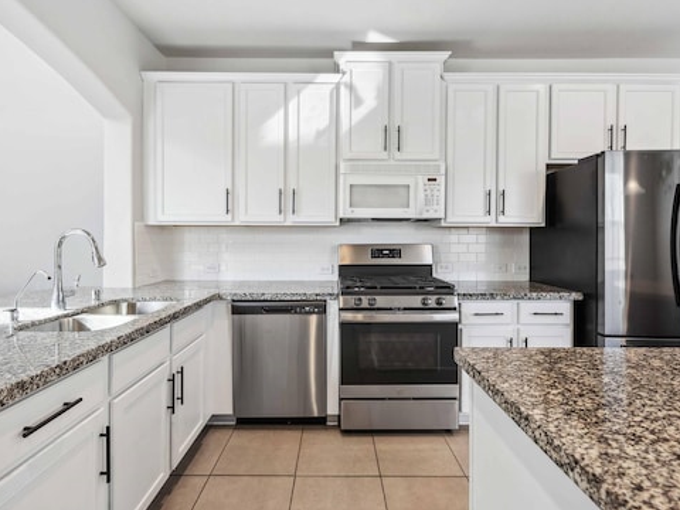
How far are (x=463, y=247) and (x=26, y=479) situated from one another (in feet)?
10.4

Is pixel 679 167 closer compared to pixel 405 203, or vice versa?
pixel 679 167

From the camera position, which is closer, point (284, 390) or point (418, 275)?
point (284, 390)

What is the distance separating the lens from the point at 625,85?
328 centimetres

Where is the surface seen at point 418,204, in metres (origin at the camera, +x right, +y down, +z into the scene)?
(0.56, -0.36, 3.25)

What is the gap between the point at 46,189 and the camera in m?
3.87

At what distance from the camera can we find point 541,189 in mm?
3319

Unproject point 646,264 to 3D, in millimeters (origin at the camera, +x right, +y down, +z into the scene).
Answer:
(1780, 52, 2674)

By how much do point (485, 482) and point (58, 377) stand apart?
1.19 meters

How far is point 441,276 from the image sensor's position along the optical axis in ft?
12.1

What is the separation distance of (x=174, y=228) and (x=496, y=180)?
2.52m

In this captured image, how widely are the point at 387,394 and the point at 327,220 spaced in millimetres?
1265

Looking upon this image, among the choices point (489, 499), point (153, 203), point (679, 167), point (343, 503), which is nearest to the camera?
point (489, 499)

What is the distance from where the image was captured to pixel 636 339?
271 centimetres

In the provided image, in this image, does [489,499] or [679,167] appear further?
[679,167]

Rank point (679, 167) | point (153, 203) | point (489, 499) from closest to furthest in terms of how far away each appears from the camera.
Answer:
point (489, 499) → point (679, 167) → point (153, 203)

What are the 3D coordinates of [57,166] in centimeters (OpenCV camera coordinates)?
(-243, -76, 385)

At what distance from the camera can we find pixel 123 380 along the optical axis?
1.71 metres

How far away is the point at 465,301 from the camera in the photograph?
9.98 ft

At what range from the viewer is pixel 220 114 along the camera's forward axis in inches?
128

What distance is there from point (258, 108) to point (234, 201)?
27.3 inches

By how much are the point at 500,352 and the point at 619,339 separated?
1.82 meters

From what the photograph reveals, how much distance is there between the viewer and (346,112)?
10.6 ft
